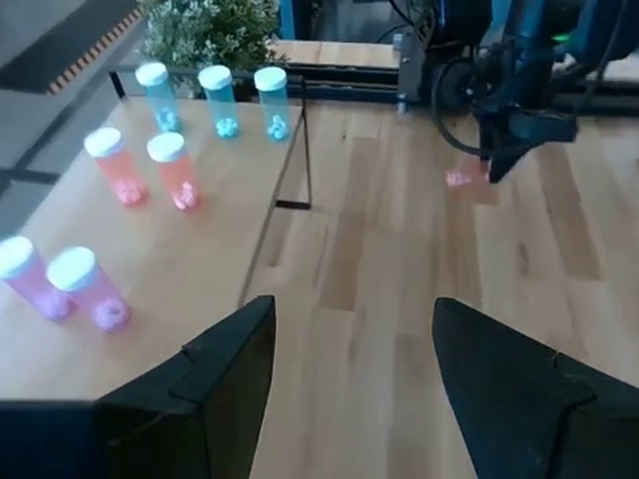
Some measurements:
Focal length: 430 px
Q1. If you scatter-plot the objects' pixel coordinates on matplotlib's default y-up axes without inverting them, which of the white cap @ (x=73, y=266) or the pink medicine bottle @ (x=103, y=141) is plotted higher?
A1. The white cap

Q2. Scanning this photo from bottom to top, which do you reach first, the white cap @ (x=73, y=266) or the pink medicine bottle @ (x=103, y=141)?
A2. The white cap

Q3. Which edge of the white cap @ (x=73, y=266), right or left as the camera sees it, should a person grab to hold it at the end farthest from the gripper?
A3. Left

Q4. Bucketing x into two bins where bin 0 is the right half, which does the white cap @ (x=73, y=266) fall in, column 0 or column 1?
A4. Column 1

